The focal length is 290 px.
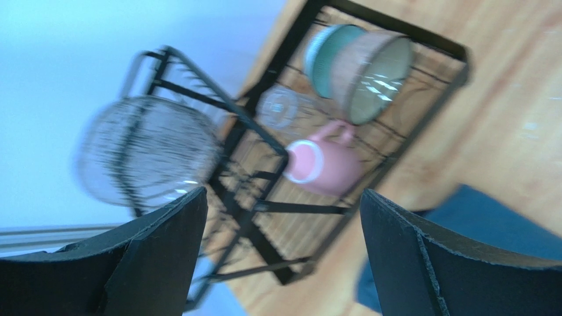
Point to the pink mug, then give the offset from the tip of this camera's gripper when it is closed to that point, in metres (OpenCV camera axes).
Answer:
(324,165), offset (0.050, -0.013, 0.213)

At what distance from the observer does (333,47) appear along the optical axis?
403 millimetres

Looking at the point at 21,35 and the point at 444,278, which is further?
the point at 21,35

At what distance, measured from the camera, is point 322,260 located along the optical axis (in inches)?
18.80

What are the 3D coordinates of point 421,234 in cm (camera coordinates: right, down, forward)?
(4.1, 2.2, 8.6)

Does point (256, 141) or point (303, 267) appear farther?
point (256, 141)

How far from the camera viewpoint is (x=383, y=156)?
43.7 centimetres

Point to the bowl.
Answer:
[369, 75]

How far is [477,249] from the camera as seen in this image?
7.3 centimetres

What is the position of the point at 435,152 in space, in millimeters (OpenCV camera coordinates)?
(210, -11, 397)

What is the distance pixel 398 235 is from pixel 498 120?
0.36 metres

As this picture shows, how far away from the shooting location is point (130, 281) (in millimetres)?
75

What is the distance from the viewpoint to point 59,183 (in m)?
0.50

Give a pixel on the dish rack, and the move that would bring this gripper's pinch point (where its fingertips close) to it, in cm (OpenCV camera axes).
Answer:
[304,209], offset (2.3, 3.7, 17.8)

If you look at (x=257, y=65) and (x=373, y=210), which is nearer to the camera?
(x=373, y=210)

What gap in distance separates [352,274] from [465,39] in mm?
379

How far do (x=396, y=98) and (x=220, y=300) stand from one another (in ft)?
1.72

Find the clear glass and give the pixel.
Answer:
[277,109]

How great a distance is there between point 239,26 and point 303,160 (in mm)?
346

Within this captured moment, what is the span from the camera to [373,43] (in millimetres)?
332

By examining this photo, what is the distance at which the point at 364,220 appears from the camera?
139 millimetres
